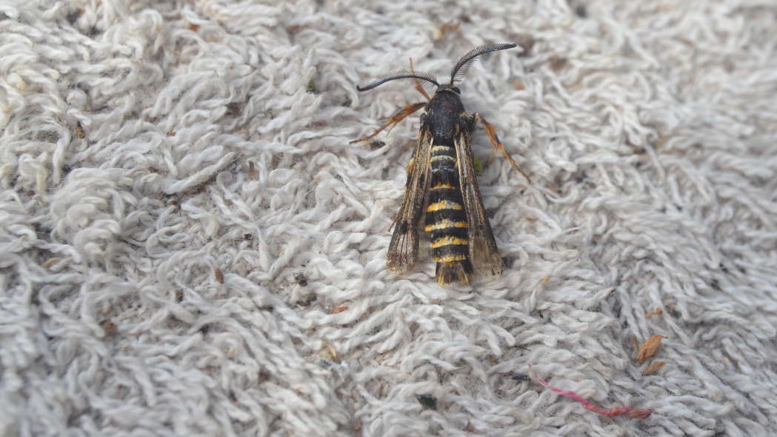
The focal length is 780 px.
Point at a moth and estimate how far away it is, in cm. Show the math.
Location: (444, 181)
Opposite edges: (446, 284), (457, 61)
Size in the image = sqrt((457 - 446)**2 + (284 - 61)**2) = 223 px
Real size ~ 1.9 cm
Distance = focal length * real size / size in the image = 780 * 1.9 / 223 = 6.6 cm
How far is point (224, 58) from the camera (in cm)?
7.0
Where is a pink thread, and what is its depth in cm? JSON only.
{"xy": [591, 406], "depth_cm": 6.3}
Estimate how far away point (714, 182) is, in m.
0.08
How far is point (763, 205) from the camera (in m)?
0.07
